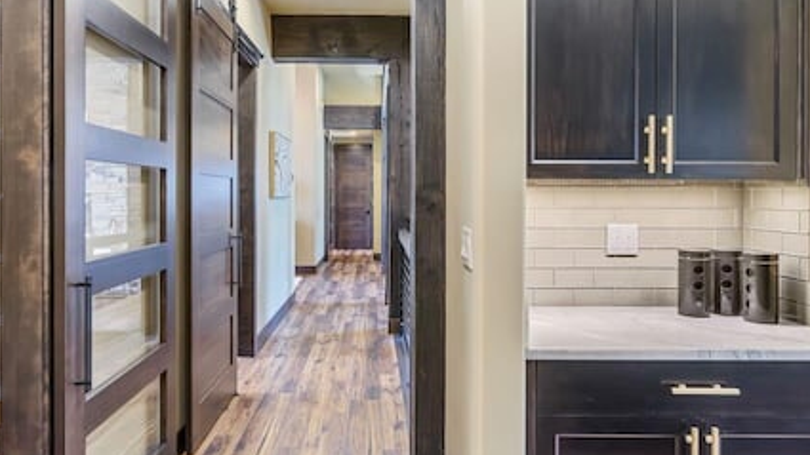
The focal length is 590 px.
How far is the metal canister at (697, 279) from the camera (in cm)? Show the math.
Opposite edges: (695, 250), (694, 317)
Actual size ~ 21.4 cm
Size in pixels = sqrt((695 - 694)**2 + (317 - 250)**2) = 67 px
Depth = focal length * actual size / size in pixels = 590 * 21.4 / 67 = 188.4 cm
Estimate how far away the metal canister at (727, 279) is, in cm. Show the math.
Opposite edges: (727, 250), (727, 316)
Actual size ~ 21.0 cm
Size in pixels = 316 - 250 = 66 px
Depth = focal length * actual size / size in pixels = 590 * 21.0 / 66 = 187.7 cm
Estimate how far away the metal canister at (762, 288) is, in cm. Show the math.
Opposite edges: (759, 253), (761, 324)
Actual size ~ 21.6 cm
Size in pixels = sqrt((761 - 759)**2 + (324 - 253)**2) = 71 px
Depth = focal length * actual size / size in pixels = 590 * 21.6 / 71 = 179.5 cm
